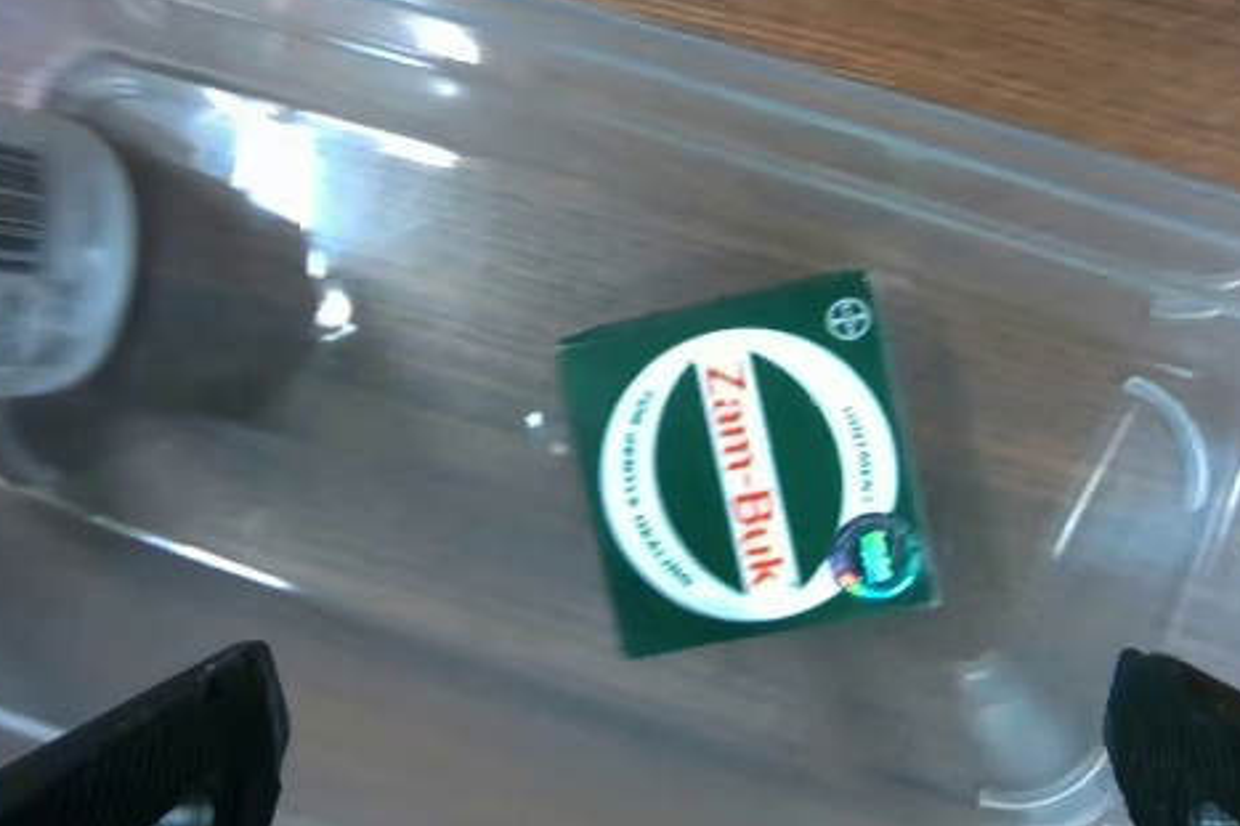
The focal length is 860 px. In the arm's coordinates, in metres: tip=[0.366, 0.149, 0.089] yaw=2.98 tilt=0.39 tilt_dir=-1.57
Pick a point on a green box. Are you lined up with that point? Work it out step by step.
Green box: pixel (752, 484)
Spot straight below the gripper: (742, 541)
Error right in the image ≈ 0.002 m
Error up in the image ≈ 0.011 m
Image right, in the arm's axes = (cos(yaw), sin(yaw)) = (cos(2.98), sin(2.98)) = (-0.987, 0.161)
Image up, in the arm's axes = (-sin(yaw), cos(yaw)) = (-0.161, -0.987)
Move = error right * image right + error up * image up = 0.002 * (-0.987, 0.161) + 0.011 * (-0.161, -0.987) = (-0.004, -0.011) m
Target = tip + move = (0.366, 0.149) + (-0.004, -0.011) = (0.362, 0.138) m
Length of the move = sqrt((-0.004)^2 + (-0.011)^2) = 0.012 m
Lined up (within 0.02 m)? 0.012 < 0.02, so yes
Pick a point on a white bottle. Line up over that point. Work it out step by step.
White bottle: pixel (1, 184)
Spot straight below the gripper: (742, 541)
Error right in the image ≈ -0.145 m
Error up in the image ≈ 0.068 m
Image right, in the arm's axes = (cos(yaw), sin(yaw)) = (cos(2.98), sin(2.98)) = (-0.987, 0.161)
Image up, in the arm's axes = (-sin(yaw), cos(yaw)) = (-0.161, -0.987)
Move = error right * image right + error up * image up = -0.145 * (-0.987, 0.161) + 0.068 * (-0.161, -0.987) = (0.132, -0.090) m
Target = tip + move = (0.366, 0.149) + (0.132, -0.090) = (0.498, 0.059) m
Length of the move = sqrt(0.132^2 + (-0.090)^2) = 0.160 m
Lined up already (within 0.02 m)? 0.160 >= 0.02, so no
